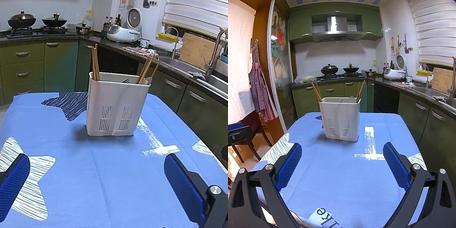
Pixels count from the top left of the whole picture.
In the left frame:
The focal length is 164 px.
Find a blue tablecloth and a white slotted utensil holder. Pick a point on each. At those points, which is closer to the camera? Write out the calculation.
Blue tablecloth: pixel (98, 175), depth ≈ 32.1 cm
White slotted utensil holder: pixel (115, 106), depth ≈ 38.5 cm
Comparison: 32.1 < 38.5
Answer: blue tablecloth
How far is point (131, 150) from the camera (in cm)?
39.9
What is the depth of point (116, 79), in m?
0.407
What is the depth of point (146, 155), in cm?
38.7
